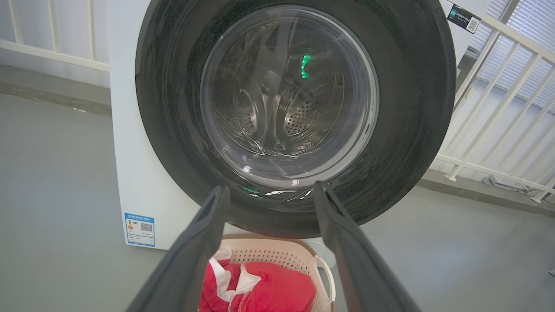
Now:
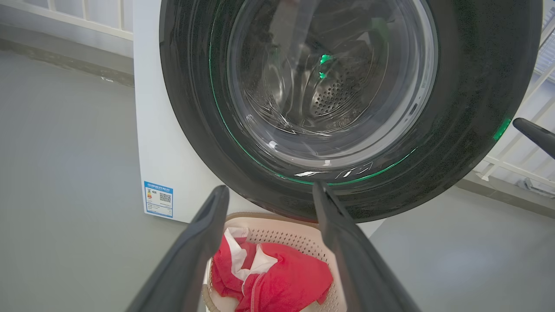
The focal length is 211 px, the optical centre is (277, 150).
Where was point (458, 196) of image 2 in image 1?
[429, 198]
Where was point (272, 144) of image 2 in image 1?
[246, 168]
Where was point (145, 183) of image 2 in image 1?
[126, 214]
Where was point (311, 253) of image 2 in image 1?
[295, 267]
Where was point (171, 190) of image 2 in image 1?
[152, 220]
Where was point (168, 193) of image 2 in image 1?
[149, 223]
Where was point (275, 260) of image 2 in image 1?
[259, 278]
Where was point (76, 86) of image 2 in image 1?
[46, 119]
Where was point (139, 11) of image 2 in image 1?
[114, 55]
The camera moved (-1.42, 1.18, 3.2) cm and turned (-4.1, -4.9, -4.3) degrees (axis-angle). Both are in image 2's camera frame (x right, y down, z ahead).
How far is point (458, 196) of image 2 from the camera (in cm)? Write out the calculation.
Same point in image 1: (429, 198)
Lens distortion: small
Without the rotation = (429, 198) rotated by (4.1, 4.9, 4.3) degrees = (452, 198)
Disparity in x = 452 - 458 = -6 px, too small to triangulate
Estimated depth: about 111.9 cm
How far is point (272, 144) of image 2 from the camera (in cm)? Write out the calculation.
Same point in image 1: (246, 168)
Lens distortion: small
Without the rotation = (246, 168) rotated by (4.1, 4.9, 4.3) degrees = (264, 151)
Disparity in x = 264 - 272 = -8 px, too small to triangulate
Estimated depth: about 38.6 cm
